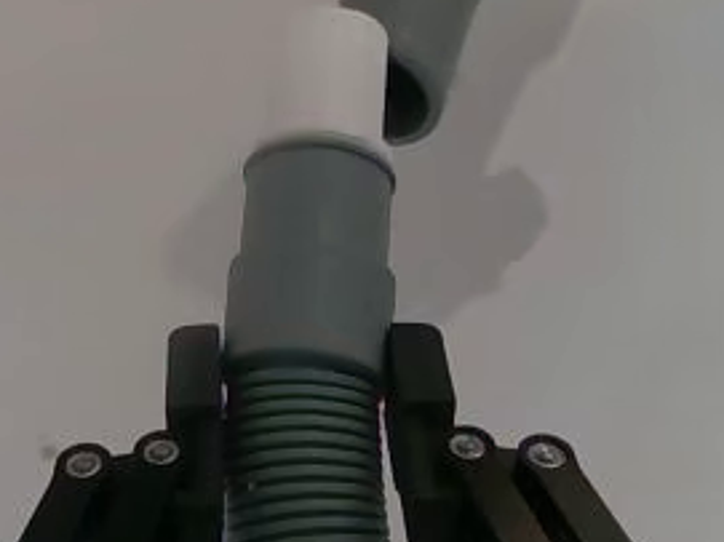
Need depth of point (289, 84) from the camera.
1. 0.279 m
2. 0.177 m
Answer: 2.
Need depth of point (351, 516) from the camera.
1. 0.238 m
2. 0.146 m
Answer: 2.
Need depth of point (185, 513) from the camera.
1. 0.314 m
2. 0.094 m
3. 0.210 m
4. 0.140 m
Answer: 4.
Need depth of the hose at (297, 452) from the camera.
1. 0.039 m
2. 0.020 m
3. 0.149 m
4. 0.076 m
Answer: 3.
Need depth of point (575, 25) from the camera.
1. 0.579 m
2. 0.357 m
3. 0.939 m
Answer: 2.
Need depth of point (33, 57) from the camera.
1. 2.123 m
2. 0.693 m
3. 0.396 m
4. 1.213 m
Answer: 3.
